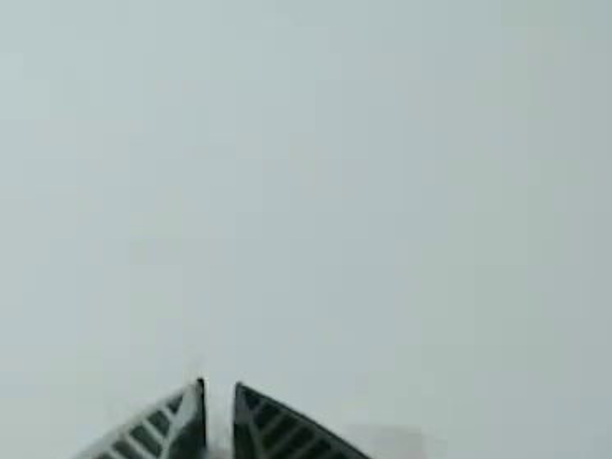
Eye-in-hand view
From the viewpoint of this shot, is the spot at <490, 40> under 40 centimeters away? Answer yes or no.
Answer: No
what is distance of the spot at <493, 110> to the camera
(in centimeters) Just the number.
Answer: 53.3
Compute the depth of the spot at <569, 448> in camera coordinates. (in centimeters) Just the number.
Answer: 49.3
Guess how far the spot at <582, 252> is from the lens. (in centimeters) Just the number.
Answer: 52.2
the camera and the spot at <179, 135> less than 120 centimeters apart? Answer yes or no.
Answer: Yes
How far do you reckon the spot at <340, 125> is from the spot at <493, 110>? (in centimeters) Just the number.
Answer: 11.1
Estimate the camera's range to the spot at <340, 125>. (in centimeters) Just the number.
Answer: 51.1
